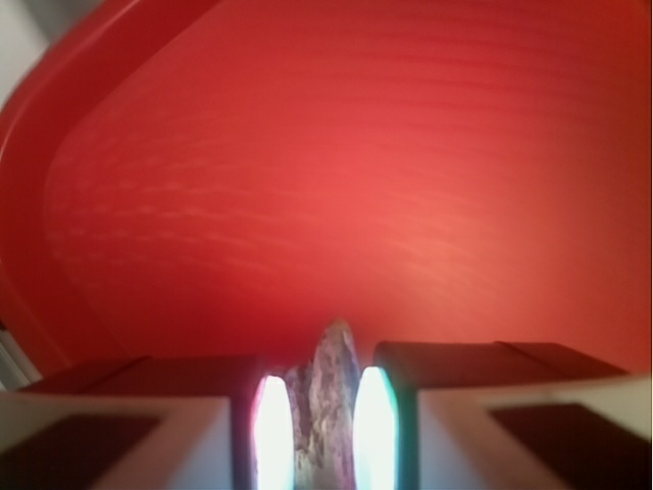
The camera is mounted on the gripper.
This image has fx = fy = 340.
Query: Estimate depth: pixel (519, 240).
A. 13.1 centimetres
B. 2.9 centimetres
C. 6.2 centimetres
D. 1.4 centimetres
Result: A. 13.1 centimetres
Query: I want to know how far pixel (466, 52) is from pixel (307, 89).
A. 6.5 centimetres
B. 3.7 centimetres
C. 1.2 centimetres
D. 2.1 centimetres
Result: A. 6.5 centimetres
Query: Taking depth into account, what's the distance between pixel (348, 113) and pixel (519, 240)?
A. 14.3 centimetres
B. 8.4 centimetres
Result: B. 8.4 centimetres
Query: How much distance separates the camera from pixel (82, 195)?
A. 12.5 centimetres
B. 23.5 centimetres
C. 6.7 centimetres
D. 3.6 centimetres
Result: A. 12.5 centimetres
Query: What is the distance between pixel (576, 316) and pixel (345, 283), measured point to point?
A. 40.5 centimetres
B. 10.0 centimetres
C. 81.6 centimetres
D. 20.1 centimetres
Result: B. 10.0 centimetres
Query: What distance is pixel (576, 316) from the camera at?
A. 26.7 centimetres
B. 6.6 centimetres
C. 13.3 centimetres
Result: C. 13.3 centimetres
